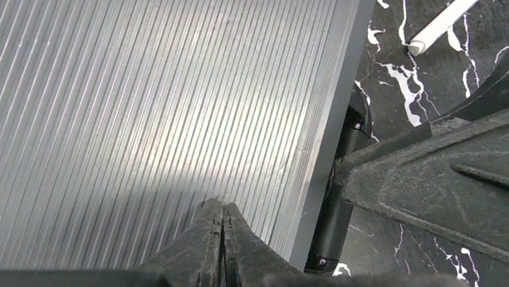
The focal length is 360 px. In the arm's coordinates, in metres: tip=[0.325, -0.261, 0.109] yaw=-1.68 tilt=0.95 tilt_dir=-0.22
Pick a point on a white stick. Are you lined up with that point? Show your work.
White stick: at (434, 30)
Spot straight below the gripper: (221, 210)
Gap right in the picture ≈ 0.178 m
Gap up in the picture ≈ 0.130 m
Picture right, in the arm's axes = (cos(yaw), sin(yaw)) = (cos(-1.68), sin(-1.68)) = (-0.109, -0.994)
Picture up, in the arm's axes = (-sin(yaw), cos(yaw)) = (0.994, -0.109)
Move = gap right * picture right + gap up * picture up = 0.178 * (-0.109, -0.994) + 0.130 * (0.994, -0.109) = (0.110, -0.191) m
New position = tip + move = (0.325, -0.261) + (0.110, -0.191) = (0.435, -0.452) m
Distance to move = sqrt(0.110^2 + (-0.191)^2) = 0.220 m
Lined up (within 0.02 m)? 0.220 >= 0.02, so no
